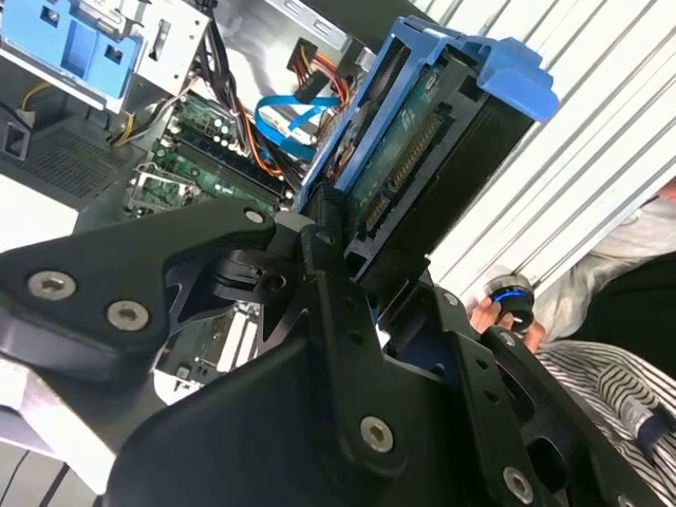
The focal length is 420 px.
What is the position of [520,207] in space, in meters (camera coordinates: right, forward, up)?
(0.231, 0.523, 0.055)

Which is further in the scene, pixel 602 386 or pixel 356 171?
pixel 602 386

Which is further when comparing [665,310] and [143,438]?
[665,310]

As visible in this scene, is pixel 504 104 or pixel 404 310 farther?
pixel 404 310

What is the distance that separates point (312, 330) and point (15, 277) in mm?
51

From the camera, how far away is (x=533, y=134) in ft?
1.568

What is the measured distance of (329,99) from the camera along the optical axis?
35.8 centimetres

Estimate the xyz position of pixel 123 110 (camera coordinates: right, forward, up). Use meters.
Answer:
(-0.163, 0.319, 0.108)

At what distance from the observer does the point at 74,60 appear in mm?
286

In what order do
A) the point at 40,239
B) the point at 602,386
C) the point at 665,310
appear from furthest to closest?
the point at 602,386 > the point at 665,310 > the point at 40,239

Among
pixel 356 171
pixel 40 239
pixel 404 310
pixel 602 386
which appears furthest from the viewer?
pixel 602 386

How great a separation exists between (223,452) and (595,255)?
0.923m

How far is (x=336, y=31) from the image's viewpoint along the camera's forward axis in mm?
273

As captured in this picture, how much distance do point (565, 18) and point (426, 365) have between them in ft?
1.487

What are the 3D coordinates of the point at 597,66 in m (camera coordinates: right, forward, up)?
(0.274, 0.434, 0.195)

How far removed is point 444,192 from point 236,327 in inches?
20.06

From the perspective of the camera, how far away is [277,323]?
4.20 inches

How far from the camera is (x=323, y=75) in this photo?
281mm

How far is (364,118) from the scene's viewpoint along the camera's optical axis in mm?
175

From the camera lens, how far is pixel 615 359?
80.4cm

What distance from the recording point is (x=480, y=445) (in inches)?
2.77

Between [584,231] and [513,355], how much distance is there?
1.670 ft
